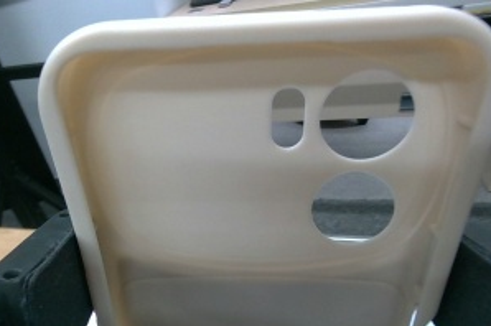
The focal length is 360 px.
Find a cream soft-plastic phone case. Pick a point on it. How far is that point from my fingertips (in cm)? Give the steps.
Where the fingertips would meet: pixel (249, 224), depth: about 11.2 cm
Cream soft-plastic phone case: pixel (269, 204), depth: about 7.3 cm
Ahead = object depth - fingertip depth = 7.3 - 11.2 = -3.9 cm
Right of the fingertips: about 0.1 cm
Down from the fingertips: about -0.7 cm
Distance = sqrt(ahead^2 + right^2 + down^2) = sqrt((-3.9)^2 + 0.1^2 + (-0.7)^2) = 4.0 cm
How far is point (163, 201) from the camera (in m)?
0.074
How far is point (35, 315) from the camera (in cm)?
6.5
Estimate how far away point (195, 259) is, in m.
0.080
